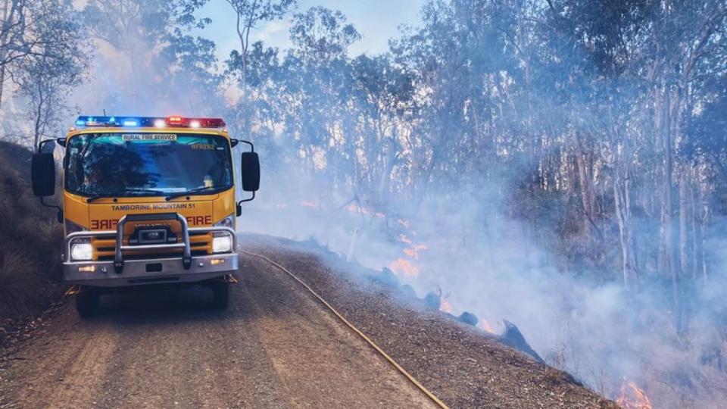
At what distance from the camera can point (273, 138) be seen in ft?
147

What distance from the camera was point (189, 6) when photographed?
40094mm

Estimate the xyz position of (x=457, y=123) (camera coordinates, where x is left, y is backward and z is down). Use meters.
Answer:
(-6.43, -34.69, -5.55)

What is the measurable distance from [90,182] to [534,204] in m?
21.9

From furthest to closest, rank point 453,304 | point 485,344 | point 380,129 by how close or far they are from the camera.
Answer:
point 380,129 > point 453,304 > point 485,344

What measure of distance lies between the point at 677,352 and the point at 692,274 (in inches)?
268

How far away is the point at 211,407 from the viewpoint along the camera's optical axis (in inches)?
197

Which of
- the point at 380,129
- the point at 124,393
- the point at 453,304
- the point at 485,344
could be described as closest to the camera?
the point at 124,393

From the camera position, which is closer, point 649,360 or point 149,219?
point 149,219

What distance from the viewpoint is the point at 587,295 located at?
830 inches

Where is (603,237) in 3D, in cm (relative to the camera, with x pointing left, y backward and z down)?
(-1121, -2350, 154)

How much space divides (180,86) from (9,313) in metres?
41.8

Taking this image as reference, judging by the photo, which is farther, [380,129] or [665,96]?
[380,129]

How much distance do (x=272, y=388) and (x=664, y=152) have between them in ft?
62.1

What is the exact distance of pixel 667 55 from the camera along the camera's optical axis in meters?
17.0

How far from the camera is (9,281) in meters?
8.01

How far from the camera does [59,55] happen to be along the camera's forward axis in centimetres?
1616

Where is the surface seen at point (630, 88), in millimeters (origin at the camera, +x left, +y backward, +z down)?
(-9926, -18750, -4294)

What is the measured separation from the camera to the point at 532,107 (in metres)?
23.5

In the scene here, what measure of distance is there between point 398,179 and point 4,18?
37171 millimetres

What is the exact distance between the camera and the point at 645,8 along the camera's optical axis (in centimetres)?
1681

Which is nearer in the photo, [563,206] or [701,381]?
[701,381]

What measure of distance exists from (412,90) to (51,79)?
21.7 metres
